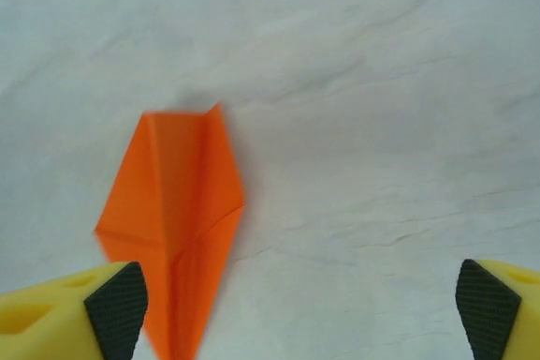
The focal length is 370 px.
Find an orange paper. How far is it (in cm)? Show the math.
Position in the image: (171, 215)
Endpoints: (105, 207), (231, 248)
Size in the image = sqrt((231 - 105)^2 + (248 - 207)^2) = 133 px
True size ≈ 10.2 cm
Distance = focal length * true size / size in the image = 370 * 10.2 / 133 = 28.4 cm
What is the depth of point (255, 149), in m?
0.29
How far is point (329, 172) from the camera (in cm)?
28.6
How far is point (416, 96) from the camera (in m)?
0.30
